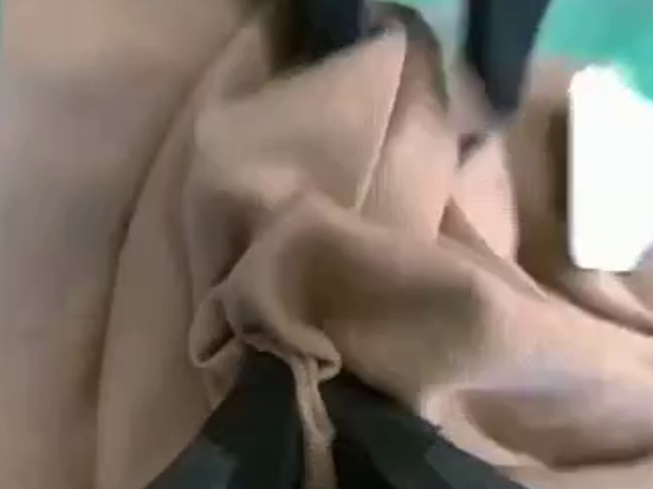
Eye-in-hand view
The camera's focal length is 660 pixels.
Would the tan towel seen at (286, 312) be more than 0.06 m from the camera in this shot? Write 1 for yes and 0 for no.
1
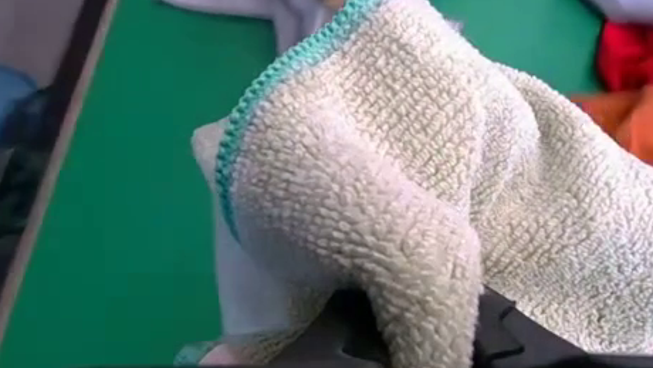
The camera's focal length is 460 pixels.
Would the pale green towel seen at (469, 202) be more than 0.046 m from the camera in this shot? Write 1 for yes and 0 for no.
1
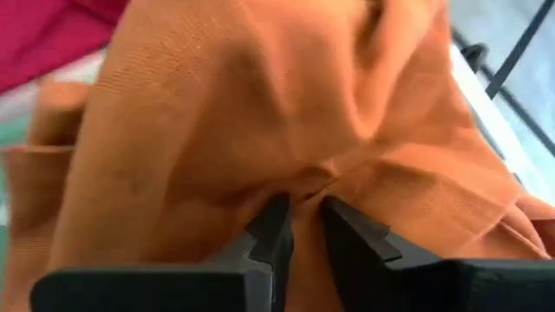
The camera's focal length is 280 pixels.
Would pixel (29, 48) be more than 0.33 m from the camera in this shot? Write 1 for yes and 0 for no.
0
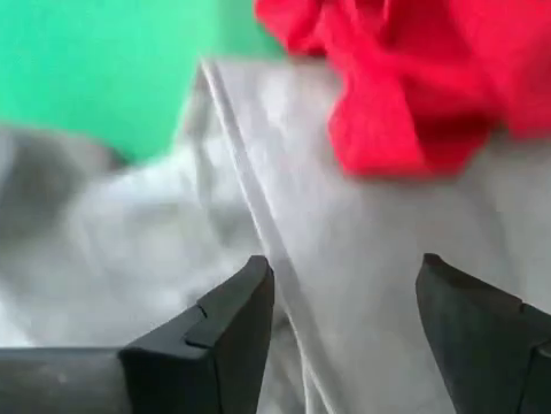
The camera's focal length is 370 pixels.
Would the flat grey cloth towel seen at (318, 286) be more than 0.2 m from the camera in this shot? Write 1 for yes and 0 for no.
0
